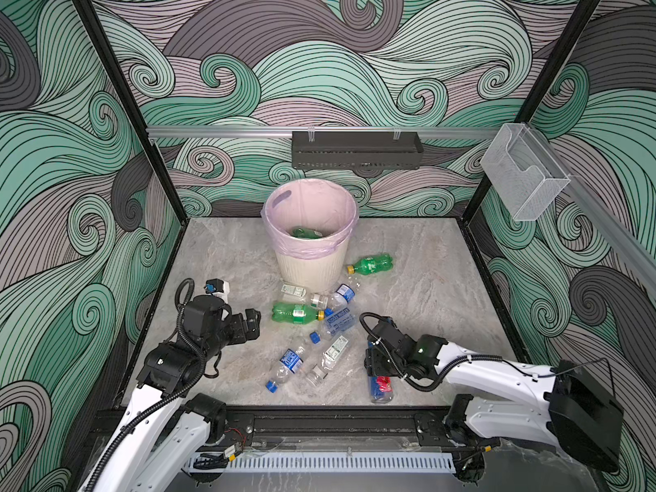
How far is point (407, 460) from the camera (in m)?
0.71
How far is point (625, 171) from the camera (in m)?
0.64
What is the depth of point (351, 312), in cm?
91.1
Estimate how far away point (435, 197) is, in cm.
120.7
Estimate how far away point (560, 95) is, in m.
0.81
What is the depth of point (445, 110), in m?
0.93
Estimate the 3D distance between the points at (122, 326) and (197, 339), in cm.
53.0
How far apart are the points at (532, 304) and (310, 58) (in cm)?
98.1
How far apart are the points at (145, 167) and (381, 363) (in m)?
0.97
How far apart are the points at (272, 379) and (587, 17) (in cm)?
120.6
